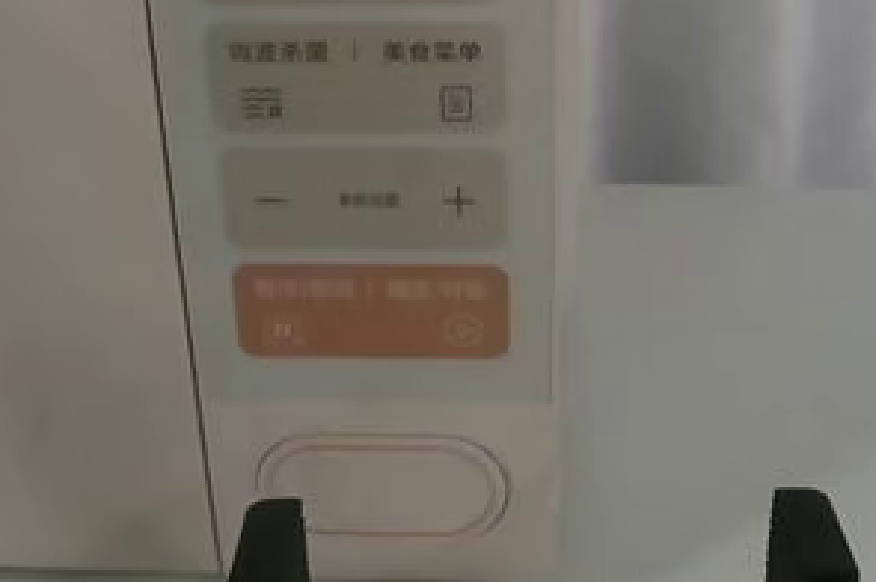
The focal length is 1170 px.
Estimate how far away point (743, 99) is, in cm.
58.6
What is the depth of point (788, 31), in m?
0.571
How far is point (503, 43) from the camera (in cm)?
22.4
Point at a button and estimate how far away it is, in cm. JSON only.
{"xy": [435, 488], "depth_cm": 26.7}
